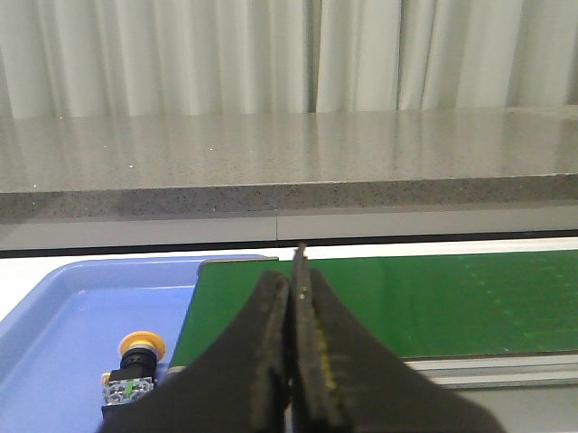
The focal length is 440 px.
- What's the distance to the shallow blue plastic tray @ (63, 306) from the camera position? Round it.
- 19 inches
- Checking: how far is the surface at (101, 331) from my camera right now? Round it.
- 17 inches
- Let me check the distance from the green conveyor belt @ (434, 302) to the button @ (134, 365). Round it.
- 10 inches
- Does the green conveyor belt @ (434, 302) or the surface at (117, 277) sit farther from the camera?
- the surface at (117, 277)
